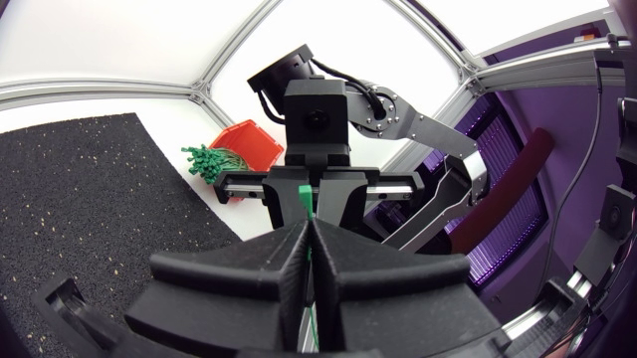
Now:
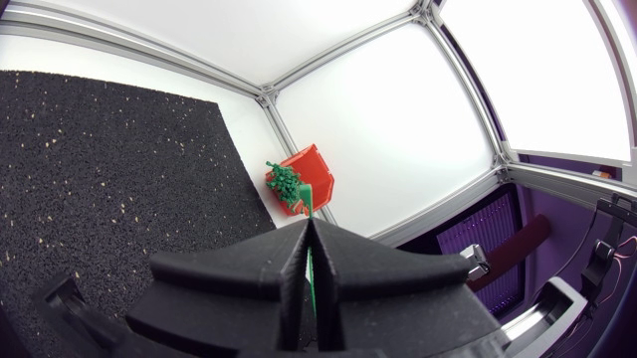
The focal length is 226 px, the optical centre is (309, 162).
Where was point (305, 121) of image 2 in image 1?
[242, 102]
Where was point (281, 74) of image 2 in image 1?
[205, 65]
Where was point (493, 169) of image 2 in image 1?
[462, 84]
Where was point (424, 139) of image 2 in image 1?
[371, 76]
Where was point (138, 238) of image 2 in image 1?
[55, 244]
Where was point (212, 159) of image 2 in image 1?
[128, 163]
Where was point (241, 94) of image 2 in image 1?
[169, 99]
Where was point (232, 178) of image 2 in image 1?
[153, 176]
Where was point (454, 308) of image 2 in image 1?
on the gripper
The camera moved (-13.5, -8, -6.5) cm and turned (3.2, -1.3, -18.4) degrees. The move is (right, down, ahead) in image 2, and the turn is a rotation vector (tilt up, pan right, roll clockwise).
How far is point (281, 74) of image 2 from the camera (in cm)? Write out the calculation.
Same point in image 1: (205, 65)
Lens distortion: too large to triangulate
Depth ≈ 81.5 cm
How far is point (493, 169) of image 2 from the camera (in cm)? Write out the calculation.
Same point in image 1: (462, 84)
Lens distortion: too large to triangulate
Depth ≈ 67.4 cm
